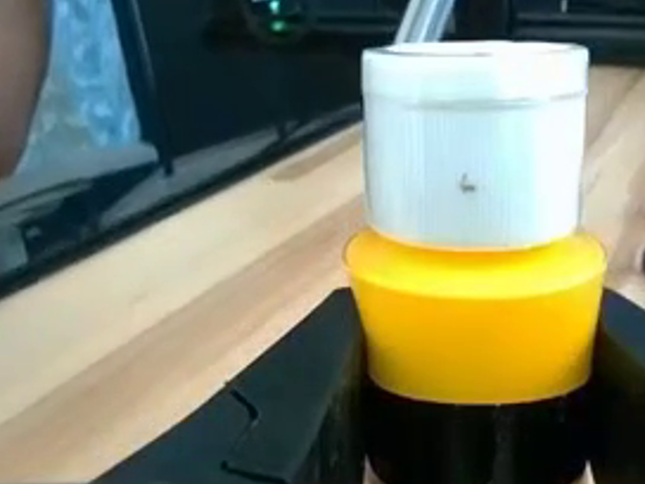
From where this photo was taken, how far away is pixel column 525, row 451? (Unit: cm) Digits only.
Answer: 8.6
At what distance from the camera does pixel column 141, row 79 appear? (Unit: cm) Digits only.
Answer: 300.1
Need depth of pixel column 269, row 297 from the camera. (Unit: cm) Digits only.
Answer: 25.8
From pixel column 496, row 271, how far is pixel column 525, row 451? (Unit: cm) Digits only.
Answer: 2.1
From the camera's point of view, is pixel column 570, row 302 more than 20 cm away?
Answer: Nope.
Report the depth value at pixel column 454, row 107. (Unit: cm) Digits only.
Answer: 7.9
